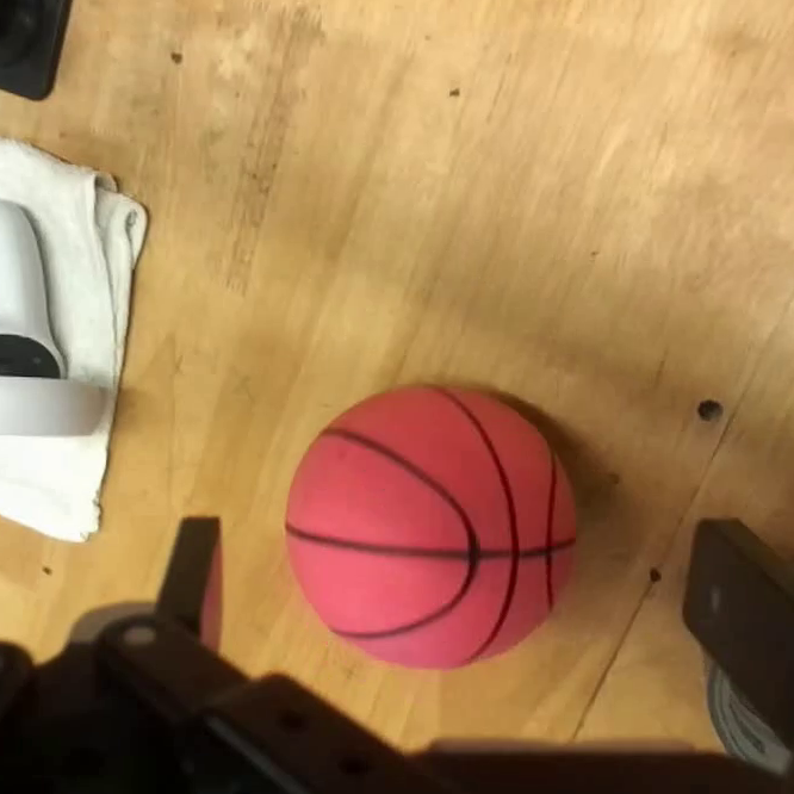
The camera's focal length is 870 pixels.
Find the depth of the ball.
31.4 centimeters
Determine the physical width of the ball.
11.6 centimeters
